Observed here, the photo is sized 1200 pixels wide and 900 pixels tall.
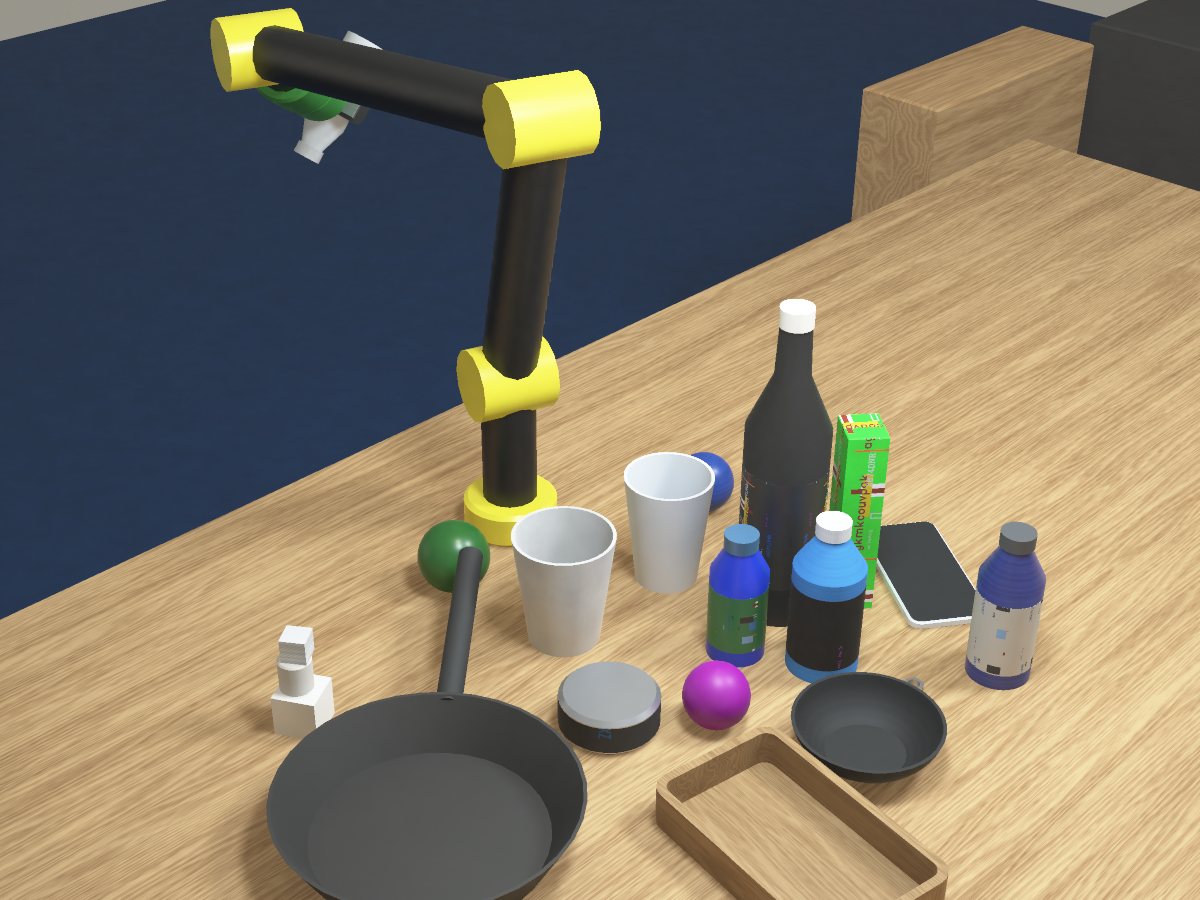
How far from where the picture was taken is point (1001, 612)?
145.4 cm

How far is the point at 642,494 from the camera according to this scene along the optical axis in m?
1.550

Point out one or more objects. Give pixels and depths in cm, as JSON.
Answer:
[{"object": "cup", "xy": [563, 589], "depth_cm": 147.7}, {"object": "bowl", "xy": [868, 726], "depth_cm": 144.6}]

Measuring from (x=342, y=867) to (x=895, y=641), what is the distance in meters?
0.536

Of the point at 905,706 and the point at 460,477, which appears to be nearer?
the point at 905,706

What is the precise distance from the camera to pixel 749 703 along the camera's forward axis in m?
1.433

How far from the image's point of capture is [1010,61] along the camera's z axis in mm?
3036

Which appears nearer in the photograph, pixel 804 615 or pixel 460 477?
pixel 804 615

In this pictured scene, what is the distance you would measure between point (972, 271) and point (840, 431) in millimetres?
754

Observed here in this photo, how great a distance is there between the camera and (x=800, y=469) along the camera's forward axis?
4.860 feet

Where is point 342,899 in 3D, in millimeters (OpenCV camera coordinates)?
(-180, 314, 1221)

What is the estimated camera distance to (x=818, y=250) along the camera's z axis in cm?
225.0

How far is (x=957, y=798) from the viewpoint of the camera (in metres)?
1.379

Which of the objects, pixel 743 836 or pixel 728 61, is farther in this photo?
pixel 728 61

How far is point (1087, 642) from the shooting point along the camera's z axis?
61.08 inches

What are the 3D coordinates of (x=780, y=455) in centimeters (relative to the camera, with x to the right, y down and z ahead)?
(15.2, 0.5, 147.5)

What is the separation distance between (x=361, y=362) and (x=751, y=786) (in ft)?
8.471

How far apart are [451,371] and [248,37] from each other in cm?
218.9
